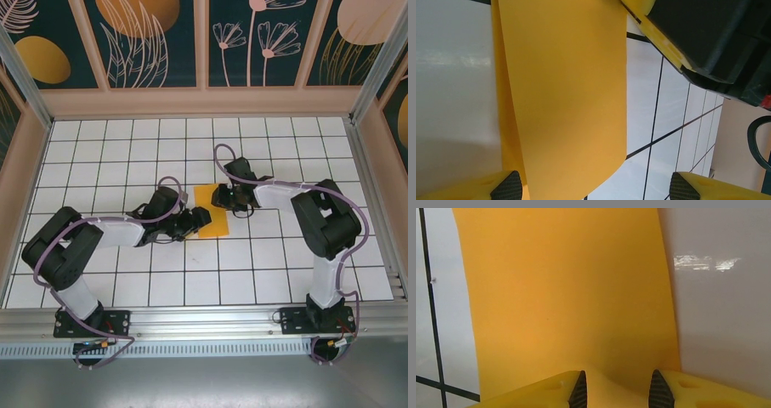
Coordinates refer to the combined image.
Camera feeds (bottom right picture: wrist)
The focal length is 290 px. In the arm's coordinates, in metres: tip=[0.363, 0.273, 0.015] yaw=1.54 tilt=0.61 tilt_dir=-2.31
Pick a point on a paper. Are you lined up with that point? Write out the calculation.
Paper: pixel (564, 274)
Going straight down, the gripper lands at: (627, 379)
Offset right in the picture ~ -0.024 m
Offset up in the picture ~ 0.035 m
Picture right, in the arm's axes = (cos(yaw), sin(yaw)) = (cos(1.54), sin(1.54)) = (0.031, 1.000)
Picture up, in the arm's axes = (-sin(yaw), cos(yaw)) = (-1.000, 0.031)
Move = offset right * picture right + offset up * picture up = -0.024 * (0.031, 1.000) + 0.035 * (-1.000, 0.031) = (-0.036, -0.023) m
Goal = tip + move = (0.363, 0.273) + (-0.036, -0.023) = (0.327, 0.250) m
Length of the move = sqrt((-0.036)**2 + (-0.023)**2) = 0.043 m
Lined up (within 0.02 m)? 0.043 >= 0.02, so no
